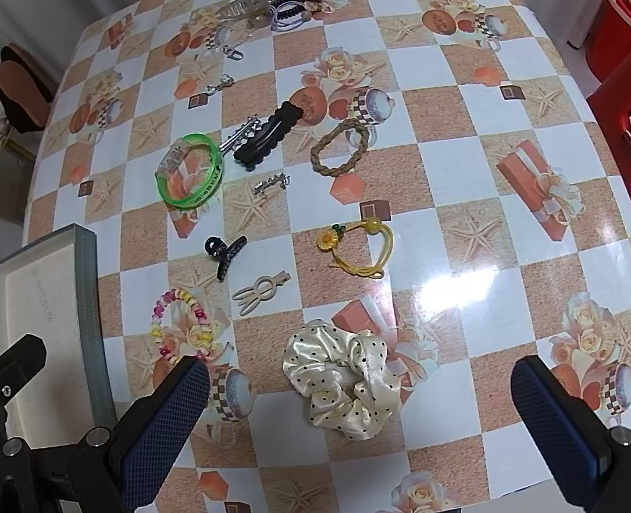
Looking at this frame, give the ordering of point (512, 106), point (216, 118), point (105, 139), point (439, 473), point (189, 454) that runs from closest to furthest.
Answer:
1. point (439, 473)
2. point (189, 454)
3. point (512, 106)
4. point (216, 118)
5. point (105, 139)

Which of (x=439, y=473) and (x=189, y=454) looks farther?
(x=189, y=454)

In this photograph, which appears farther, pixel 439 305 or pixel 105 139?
pixel 105 139

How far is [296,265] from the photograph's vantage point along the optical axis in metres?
0.309

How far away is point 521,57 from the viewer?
317 millimetres

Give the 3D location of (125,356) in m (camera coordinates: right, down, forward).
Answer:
(-0.195, 0.099, 0.317)

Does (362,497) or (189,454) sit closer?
(362,497)

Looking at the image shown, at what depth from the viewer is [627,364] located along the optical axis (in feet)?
0.728

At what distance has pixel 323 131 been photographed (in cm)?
33.7

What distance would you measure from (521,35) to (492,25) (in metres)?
0.039

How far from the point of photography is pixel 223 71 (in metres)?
0.383

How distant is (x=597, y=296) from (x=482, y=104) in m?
0.223

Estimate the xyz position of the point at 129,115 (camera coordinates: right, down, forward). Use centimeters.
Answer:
(-24.6, -18.0, 39.5)

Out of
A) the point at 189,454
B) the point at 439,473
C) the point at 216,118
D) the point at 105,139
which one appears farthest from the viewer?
the point at 105,139

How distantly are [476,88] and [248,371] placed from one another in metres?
0.359

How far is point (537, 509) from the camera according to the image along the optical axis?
68.1cm

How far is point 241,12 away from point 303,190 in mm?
295

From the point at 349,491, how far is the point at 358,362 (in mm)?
125

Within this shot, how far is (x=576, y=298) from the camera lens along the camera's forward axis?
25.4cm

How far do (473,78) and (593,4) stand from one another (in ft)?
3.274

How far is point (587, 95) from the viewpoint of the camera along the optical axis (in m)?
0.886

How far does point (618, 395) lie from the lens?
0.218 meters

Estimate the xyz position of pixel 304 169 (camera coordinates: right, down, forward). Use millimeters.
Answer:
(-11, -81, 330)
